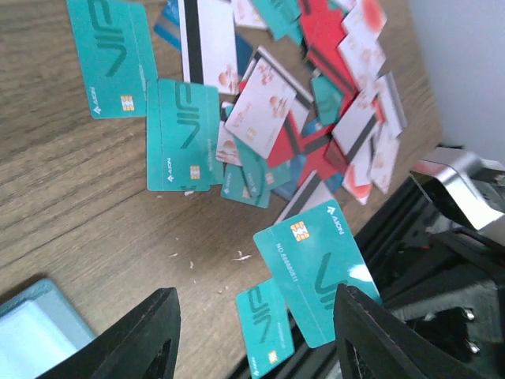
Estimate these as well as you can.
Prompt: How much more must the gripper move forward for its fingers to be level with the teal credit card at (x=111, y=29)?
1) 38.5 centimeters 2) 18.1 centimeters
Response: 2) 18.1 centimeters

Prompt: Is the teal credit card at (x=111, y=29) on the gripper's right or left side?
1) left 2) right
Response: 1) left

